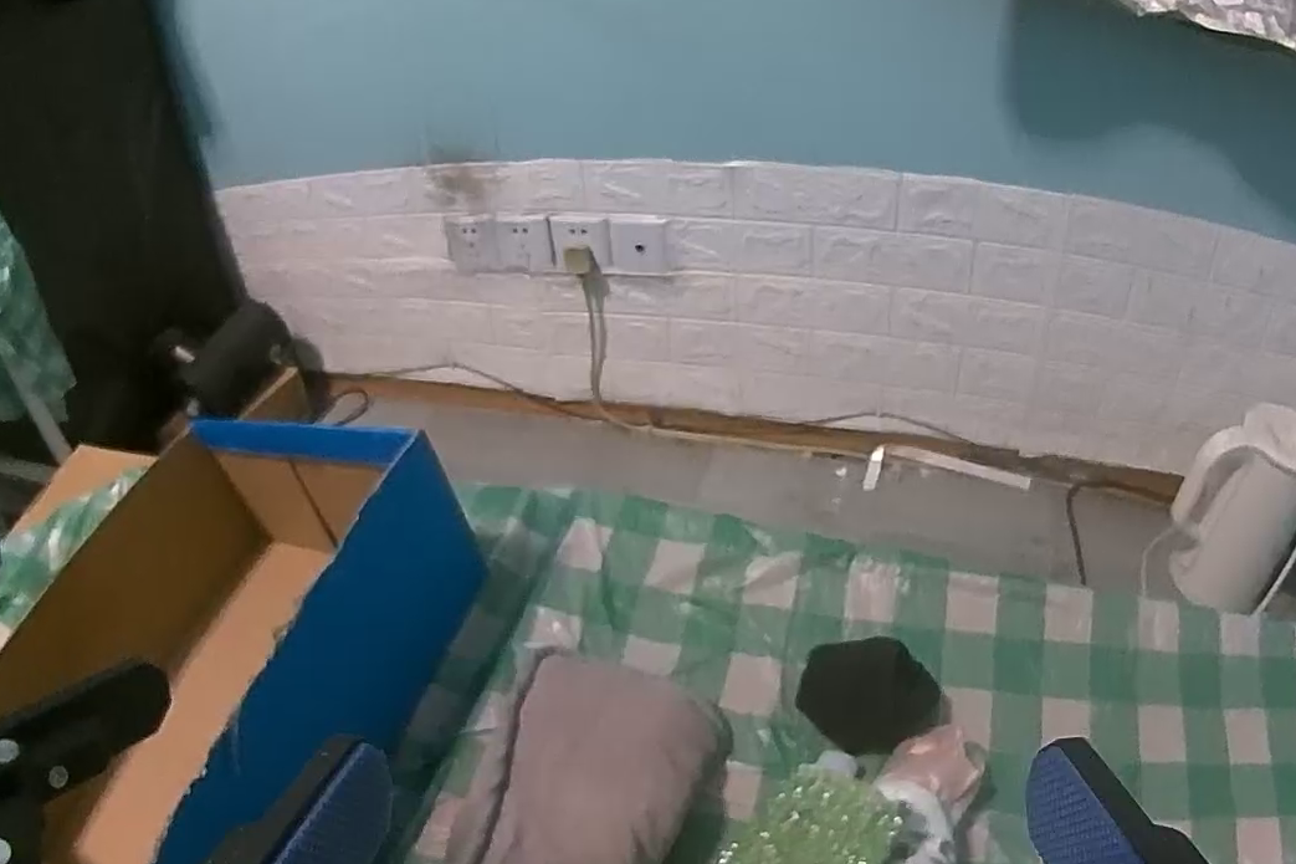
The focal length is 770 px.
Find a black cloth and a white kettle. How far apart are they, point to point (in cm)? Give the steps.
Black cloth: at (869, 698), depth ≈ 35.8 cm
White kettle: at (1249, 484), depth ≈ 70.4 cm
Offset across the image ≈ 54.3 cm
Depth offset = 70.4 - 35.8 = 34.6 cm
Total distance = √(offset across the image² + depth offset²) = √(54.3² + 34.6²) = 64.4 cm
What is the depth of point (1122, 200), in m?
0.708
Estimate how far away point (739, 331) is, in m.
0.991
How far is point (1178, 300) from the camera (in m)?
0.763
